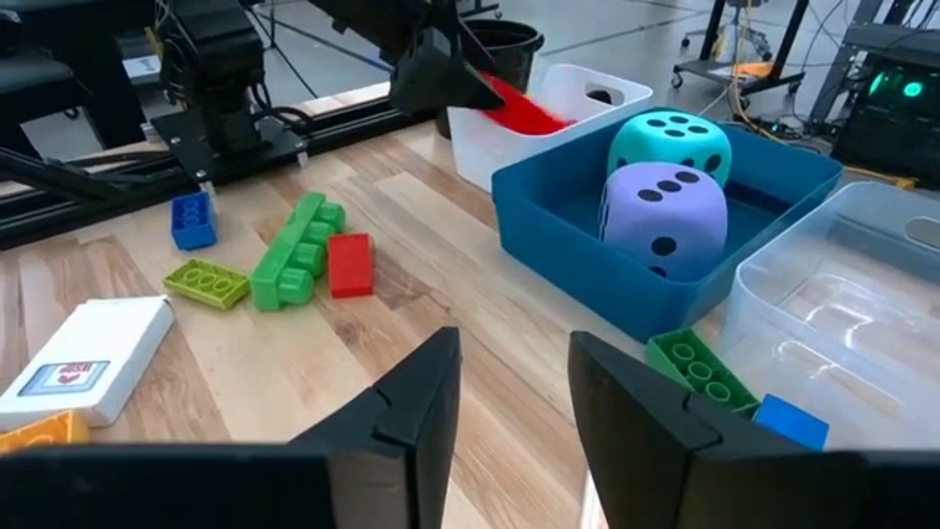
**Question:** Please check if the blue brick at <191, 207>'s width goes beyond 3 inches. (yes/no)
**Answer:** No

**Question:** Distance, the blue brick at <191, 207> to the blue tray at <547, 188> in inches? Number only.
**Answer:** 13.1

